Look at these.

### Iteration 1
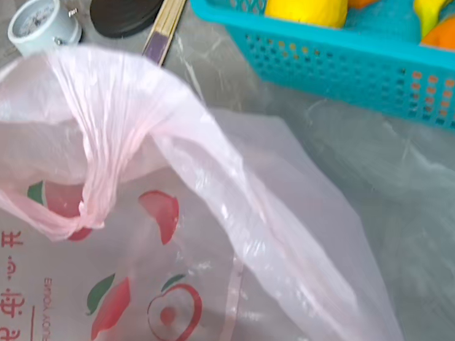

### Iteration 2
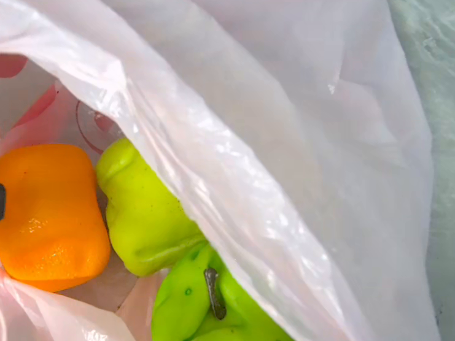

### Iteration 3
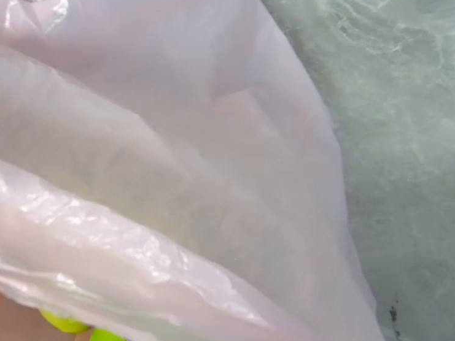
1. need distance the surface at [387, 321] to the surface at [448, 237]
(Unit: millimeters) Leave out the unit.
43
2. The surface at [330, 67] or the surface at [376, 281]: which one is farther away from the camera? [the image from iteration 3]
surface at [330, 67]
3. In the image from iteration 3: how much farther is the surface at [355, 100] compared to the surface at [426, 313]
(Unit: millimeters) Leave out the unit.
33
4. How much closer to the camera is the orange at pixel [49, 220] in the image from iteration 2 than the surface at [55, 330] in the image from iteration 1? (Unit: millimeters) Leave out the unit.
131
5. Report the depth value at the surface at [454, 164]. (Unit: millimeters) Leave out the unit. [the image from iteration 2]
213
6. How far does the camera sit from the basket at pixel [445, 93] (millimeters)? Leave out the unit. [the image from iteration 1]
313
